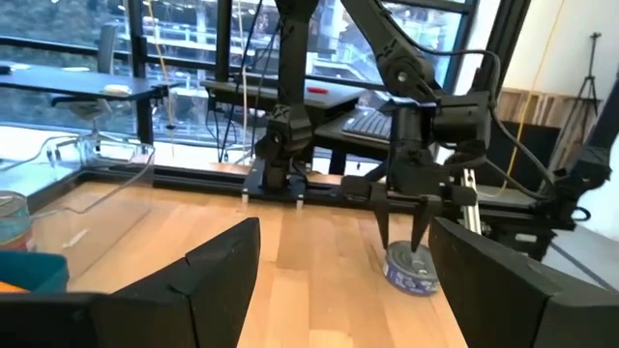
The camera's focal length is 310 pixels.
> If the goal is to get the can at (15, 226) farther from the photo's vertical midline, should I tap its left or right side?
Right
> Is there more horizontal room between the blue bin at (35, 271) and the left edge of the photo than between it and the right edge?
No
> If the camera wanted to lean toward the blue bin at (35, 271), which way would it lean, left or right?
Left
